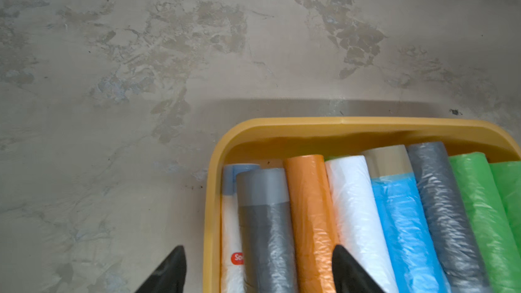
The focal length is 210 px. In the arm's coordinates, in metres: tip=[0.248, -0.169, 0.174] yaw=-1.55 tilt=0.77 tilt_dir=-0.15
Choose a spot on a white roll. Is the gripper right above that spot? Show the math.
White roll: at (230, 229)
Where the gripper would land: (244, 229)
Gap right in the picture ~ -0.011 m
Gap up in the picture ~ -0.004 m
Picture right, in the arm's axes = (cos(yaw), sin(yaw)) = (cos(-1.55), sin(-1.55)) = (0.021, -1.000)
Picture up, in the arm's axes = (-sin(yaw), cos(yaw)) = (1.000, 0.021)
Move = gap right * picture right + gap up * picture up = -0.011 * (0.021, -1.000) + (-0.004) * (1.000, 0.021) = (-0.004, 0.011) m
Goal = tip + move = (0.248, -0.169) + (-0.004, 0.011) = (0.244, -0.158) m
Length of the move = sqrt((-0.004)**2 + 0.011**2) = 0.012 m
Lined up (within 0.02 m)? 0.012 < 0.02, so yes
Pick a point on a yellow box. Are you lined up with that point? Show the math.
Yellow box: at (342, 122)
Where the gripper would land: (244, 229)
Gap right in the picture ~ 0.098 m
Gap up in the picture ~ 0.092 m
Picture right, in the arm's axes = (cos(yaw), sin(yaw)) = (cos(-1.55), sin(-1.55)) = (0.021, -1.000)
Picture up, in the arm's axes = (-sin(yaw), cos(yaw)) = (1.000, 0.021)
Move = gap right * picture right + gap up * picture up = 0.098 * (0.021, -1.000) + 0.092 * (1.000, 0.021) = (0.094, -0.096) m
Goal = tip + move = (0.248, -0.169) + (0.094, -0.096) = (0.342, -0.265) m
Length of the move = sqrt(0.094**2 + (-0.096)**2) = 0.134 m
Lined up (within 0.02 m)? 0.134 >= 0.02, so no
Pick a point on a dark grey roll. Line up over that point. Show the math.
Dark grey roll: at (268, 245)
Where the gripper would land: (244, 229)
Gap right in the picture ~ 0.020 m
Gap up in the picture ~ -0.011 m
Picture right, in the arm's axes = (cos(yaw), sin(yaw)) = (cos(-1.55), sin(-1.55)) = (0.021, -1.000)
Picture up, in the arm's axes = (-sin(yaw), cos(yaw)) = (1.000, 0.021)
Move = gap right * picture right + gap up * picture up = 0.020 * (0.021, -1.000) + (-0.011) * (1.000, 0.021) = (-0.011, -0.020) m
Goal = tip + move = (0.248, -0.169) + (-0.011, -0.020) = (0.237, -0.189) m
Length of the move = sqrt((-0.011)**2 + (-0.020)**2) = 0.023 m
Lined up before the move (within 0.02 m)? 0.023 >= 0.02, so no
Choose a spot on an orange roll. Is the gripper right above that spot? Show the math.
Orange roll: at (310, 229)
Where the gripper would land: (244, 229)
Gap right in the picture ~ 0.057 m
Gap up in the picture ~ -0.002 m
Picture right, in the arm's axes = (cos(yaw), sin(yaw)) = (cos(-1.55), sin(-1.55)) = (0.021, -1.000)
Picture up, in the arm's axes = (-sin(yaw), cos(yaw)) = (1.000, 0.021)
Move = gap right * picture right + gap up * picture up = 0.057 * (0.021, -1.000) + (-0.002) * (1.000, 0.021) = (-0.001, -0.057) m
Goal = tip + move = (0.248, -0.169) + (-0.001, -0.057) = (0.247, -0.226) m
Length of the move = sqrt((-0.001)**2 + (-0.057)**2) = 0.057 m
Lined up (within 0.02 m)? 0.057 >= 0.02, so no
